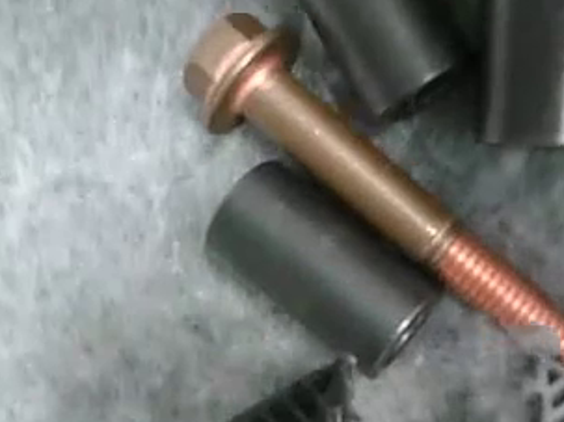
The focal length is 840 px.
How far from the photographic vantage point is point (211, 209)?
0.14 m

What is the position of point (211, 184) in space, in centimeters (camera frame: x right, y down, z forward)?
(-1.1, -0.4, 14.0)

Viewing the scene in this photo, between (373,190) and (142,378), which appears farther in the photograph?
(142,378)

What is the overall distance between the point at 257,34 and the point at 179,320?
51 millimetres

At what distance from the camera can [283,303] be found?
0.429 ft

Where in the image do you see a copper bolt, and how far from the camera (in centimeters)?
(345, 168), 12.5 centimeters

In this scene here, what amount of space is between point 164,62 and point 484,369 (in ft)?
0.23

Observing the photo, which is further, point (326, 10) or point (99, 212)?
point (99, 212)

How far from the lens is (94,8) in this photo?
5.66 inches

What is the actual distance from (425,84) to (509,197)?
21 millimetres

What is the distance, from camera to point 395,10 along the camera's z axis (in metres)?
0.12

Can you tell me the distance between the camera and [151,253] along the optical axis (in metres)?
0.15

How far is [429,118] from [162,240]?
5.1cm

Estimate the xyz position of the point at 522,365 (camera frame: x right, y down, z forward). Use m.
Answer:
(0.036, 0.023, 0.123)

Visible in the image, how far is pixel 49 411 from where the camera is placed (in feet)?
0.53

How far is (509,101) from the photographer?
0.374 feet

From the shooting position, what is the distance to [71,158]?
150 mm
